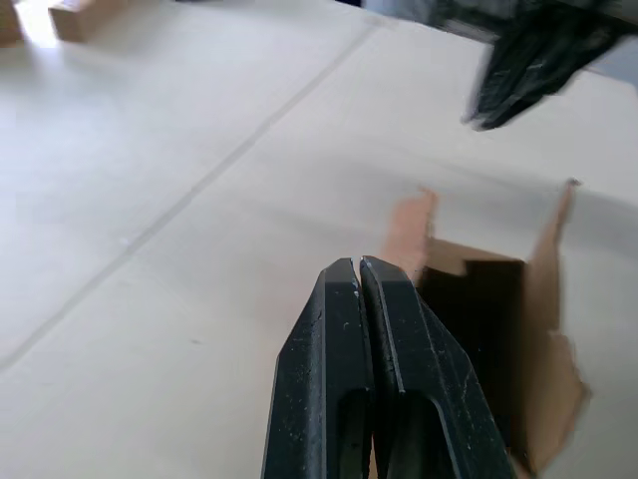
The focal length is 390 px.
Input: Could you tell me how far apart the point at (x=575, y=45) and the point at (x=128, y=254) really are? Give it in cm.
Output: 25.9
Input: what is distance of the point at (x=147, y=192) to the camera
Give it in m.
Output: 0.283
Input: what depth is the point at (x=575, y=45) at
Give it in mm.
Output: 167
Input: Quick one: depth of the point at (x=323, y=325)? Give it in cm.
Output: 6.6
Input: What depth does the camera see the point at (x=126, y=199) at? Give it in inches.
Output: 10.9
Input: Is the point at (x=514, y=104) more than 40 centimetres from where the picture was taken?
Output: no
